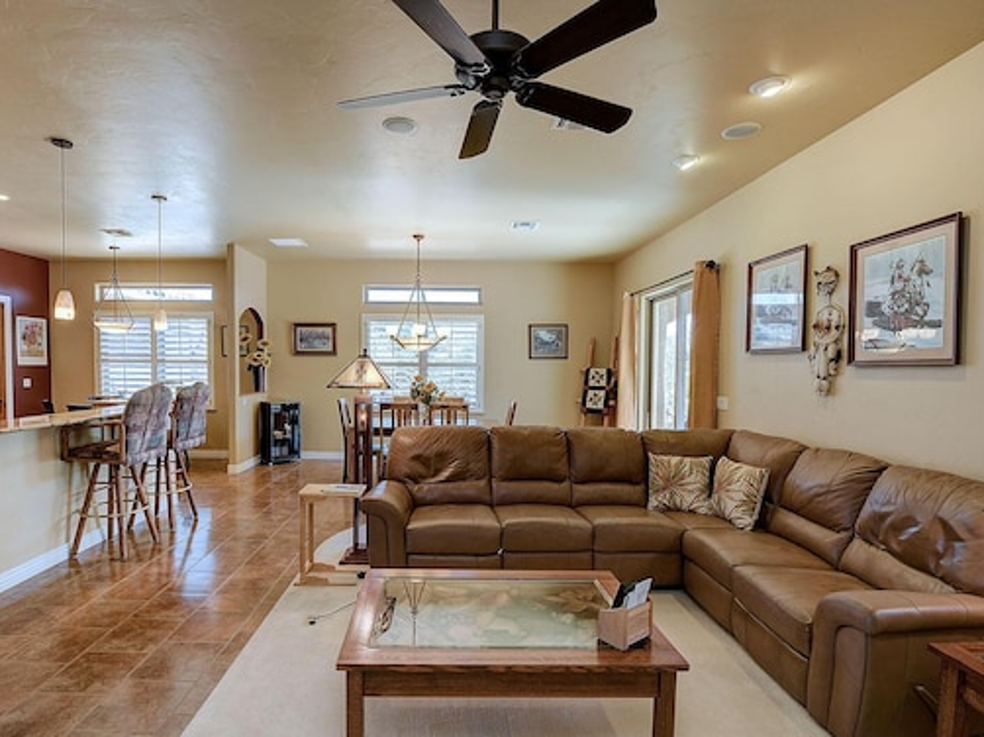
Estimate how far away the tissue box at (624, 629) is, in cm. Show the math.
Edge pixels: (597, 626), (652, 626)
Real size: about 19.2 cm
Apparent size = 652 - 597 = 55 px
Focal length: about 610 px
Depth = focal length * real size / apparent size = 610 * 19.2 / 55 = 212.9 cm
